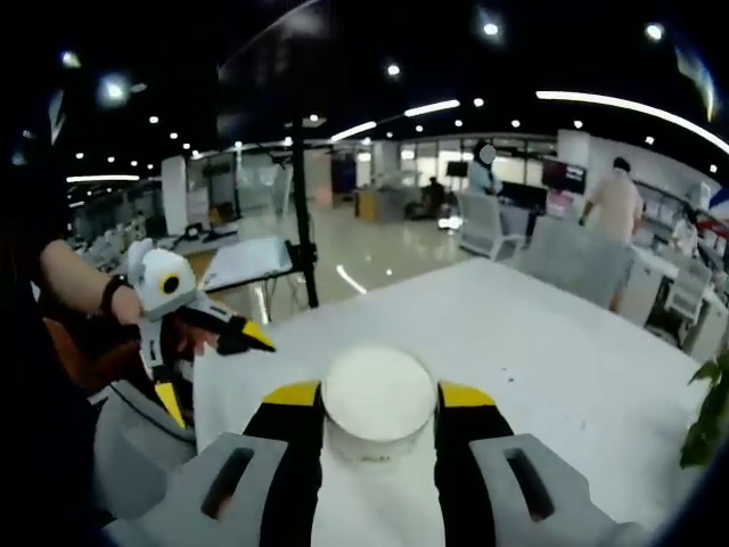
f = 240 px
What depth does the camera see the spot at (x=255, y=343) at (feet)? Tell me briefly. Maybe 0.8 feet.
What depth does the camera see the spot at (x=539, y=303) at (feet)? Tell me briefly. Maybe 2.2 feet.
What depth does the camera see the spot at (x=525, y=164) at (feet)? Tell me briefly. Maybe 13.9 feet.
